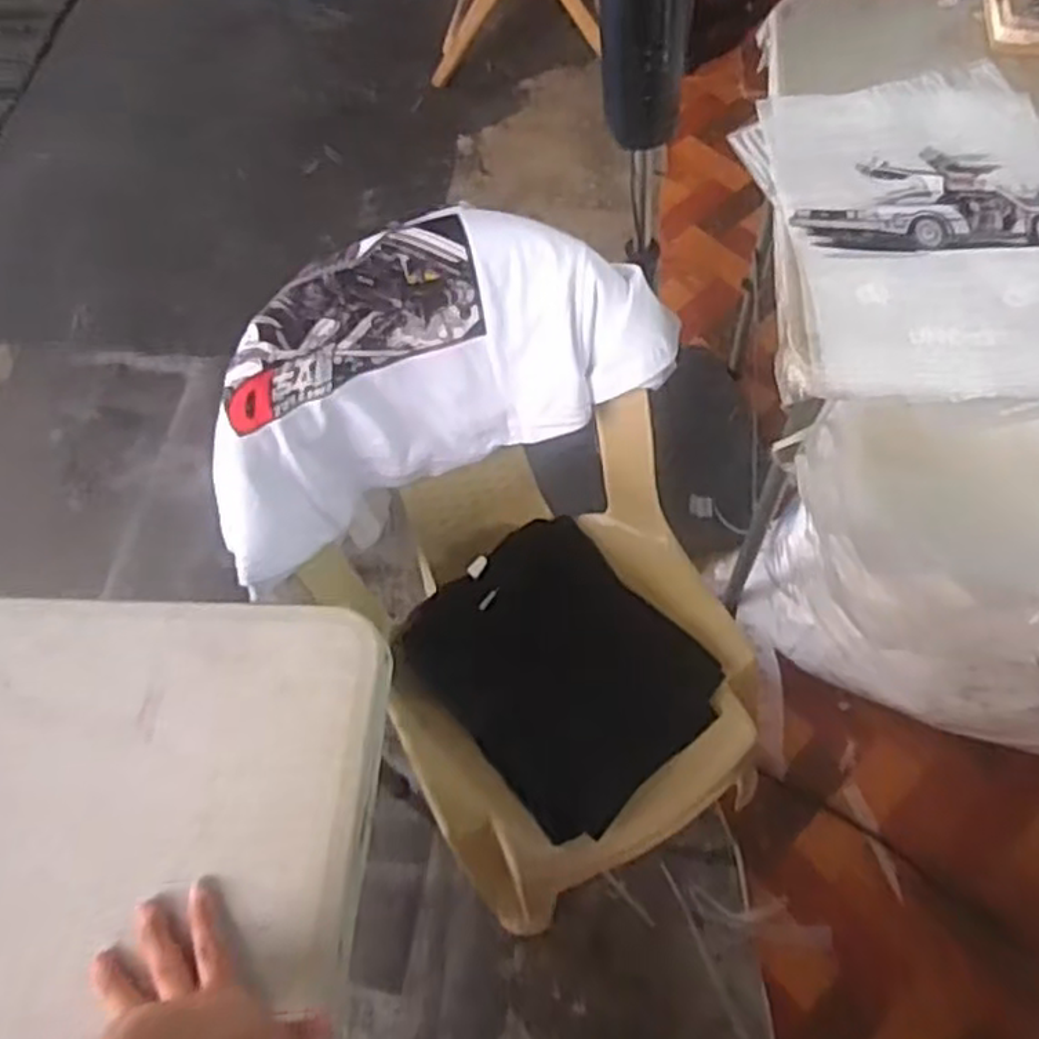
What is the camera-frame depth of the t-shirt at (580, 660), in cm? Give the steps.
Opposite edges: (453, 579), (655, 776)
Physical size across the view ≈ 30.5 cm
Size in pixels = √((655 − 453)² + (776 − 579)²) = 282 px
Focal length ≈ 900 px
Distance = focal length × physical size ÷ size in pixels = 900 × 30.5 ÷ 282 = 97.3 cm
